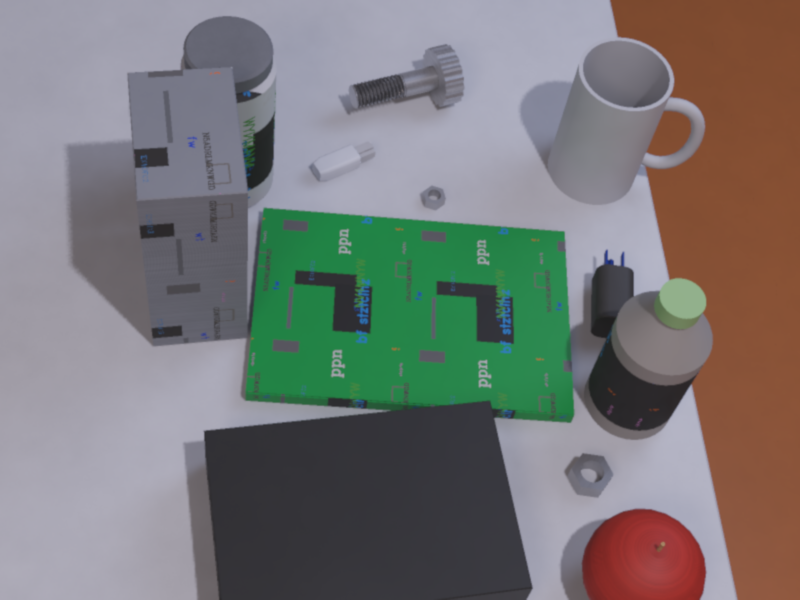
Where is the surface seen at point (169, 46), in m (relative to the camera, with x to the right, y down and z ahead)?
(-0.190, -0.209, 1.071)

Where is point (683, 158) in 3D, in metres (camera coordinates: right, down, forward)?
(0.220, -0.110, 1.007)

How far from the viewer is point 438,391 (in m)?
0.91

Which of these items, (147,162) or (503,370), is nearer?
(147,162)

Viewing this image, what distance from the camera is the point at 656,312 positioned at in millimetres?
829

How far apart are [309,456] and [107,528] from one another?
142 millimetres

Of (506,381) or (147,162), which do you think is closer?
(147,162)

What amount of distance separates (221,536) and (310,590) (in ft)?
0.21

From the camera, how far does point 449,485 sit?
83.4 centimetres

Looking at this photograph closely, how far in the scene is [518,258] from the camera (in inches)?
38.59

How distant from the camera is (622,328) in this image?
0.85m

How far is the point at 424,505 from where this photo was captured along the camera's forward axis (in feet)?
2.71

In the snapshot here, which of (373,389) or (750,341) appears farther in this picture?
(750,341)

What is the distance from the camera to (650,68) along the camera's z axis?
0.98 m

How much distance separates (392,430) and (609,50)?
34.1cm

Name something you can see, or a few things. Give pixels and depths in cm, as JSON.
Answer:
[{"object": "mug", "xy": [612, 133], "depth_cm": 95.5}, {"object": "bolt", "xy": [417, 81], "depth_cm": 103.7}]

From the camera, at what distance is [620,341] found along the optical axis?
85.0 cm

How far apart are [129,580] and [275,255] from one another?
261 mm
